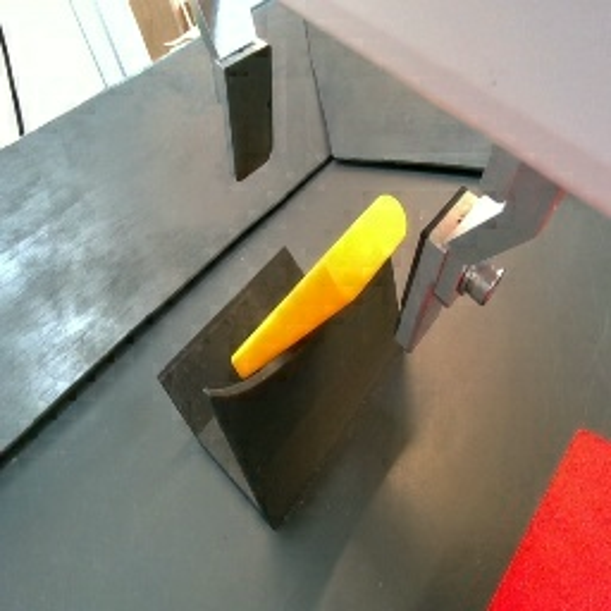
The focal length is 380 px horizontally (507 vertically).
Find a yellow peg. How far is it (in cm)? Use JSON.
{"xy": [347, 268], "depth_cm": 12.7}
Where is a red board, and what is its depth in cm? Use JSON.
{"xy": [564, 562], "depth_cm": 10.0}
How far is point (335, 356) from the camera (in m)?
0.198
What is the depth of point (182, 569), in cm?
19.3
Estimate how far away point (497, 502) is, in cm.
16.4
